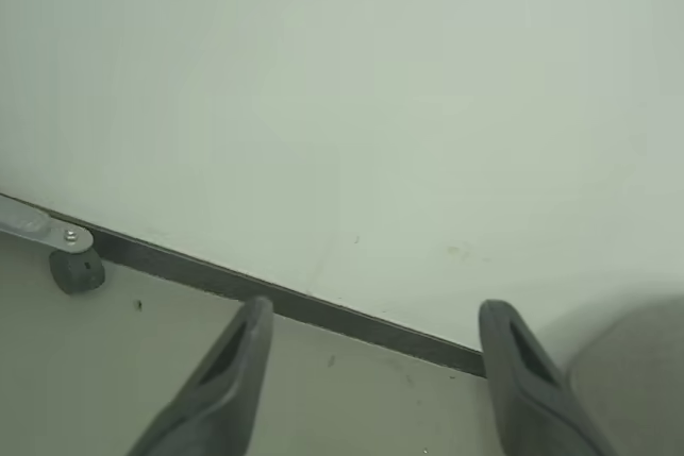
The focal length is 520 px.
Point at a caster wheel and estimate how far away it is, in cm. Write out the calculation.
Pixel: (79, 270)
Edge pixels: (52, 273), (105, 270)
Apparent size = √((105 - 52)² + (273 - 270)²) = 53 px
True size ≈ 6.0 cm
Distance = focal length × true size / apparent size = 520 × 6.0 / 53 = 58.9 cm
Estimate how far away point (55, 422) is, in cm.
51.8
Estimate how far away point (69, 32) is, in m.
0.50
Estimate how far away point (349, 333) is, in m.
0.77
